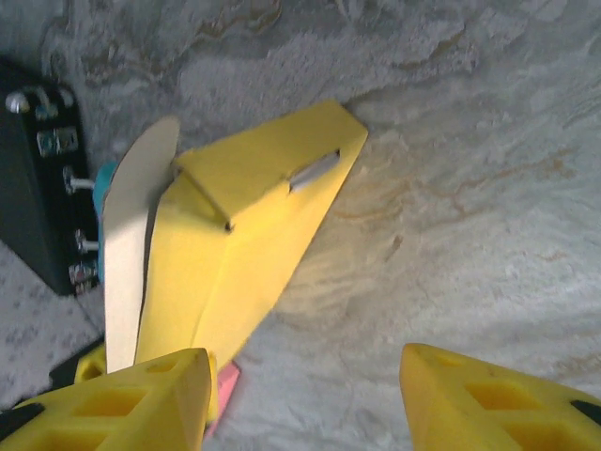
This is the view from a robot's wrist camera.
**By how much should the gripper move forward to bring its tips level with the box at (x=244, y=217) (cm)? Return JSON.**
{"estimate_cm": 5.3}

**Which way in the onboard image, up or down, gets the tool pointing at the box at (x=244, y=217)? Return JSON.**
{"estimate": "up"}

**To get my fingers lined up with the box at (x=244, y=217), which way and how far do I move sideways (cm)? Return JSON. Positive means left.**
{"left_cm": 2.2}

